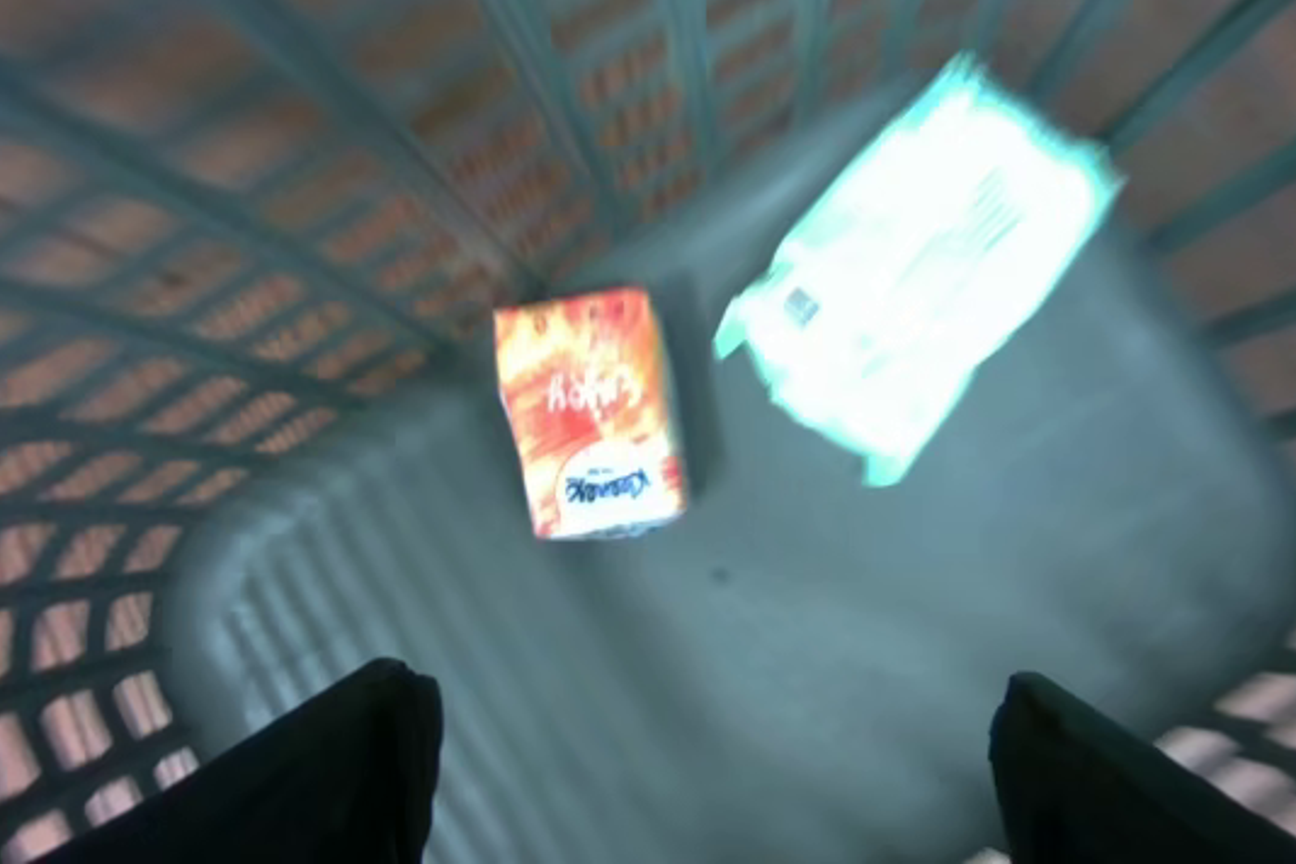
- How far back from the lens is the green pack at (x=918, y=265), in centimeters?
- 25.3 centimeters
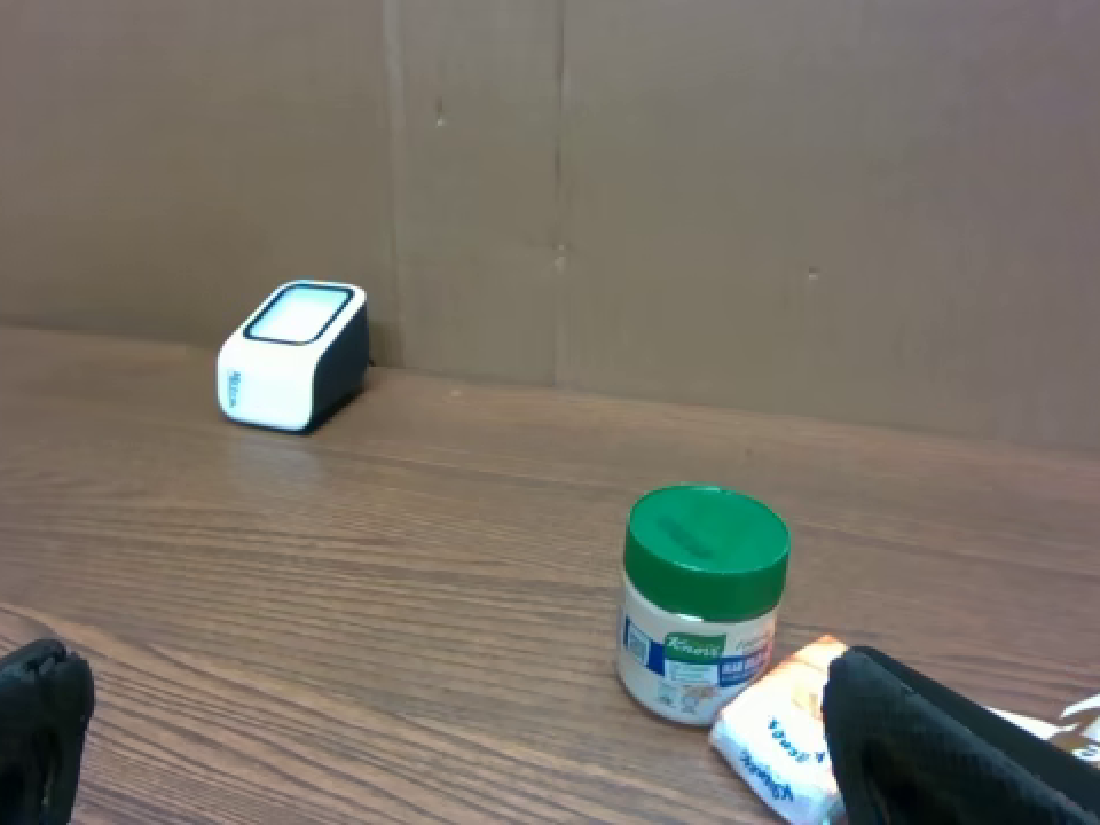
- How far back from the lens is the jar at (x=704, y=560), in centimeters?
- 29.0 centimeters
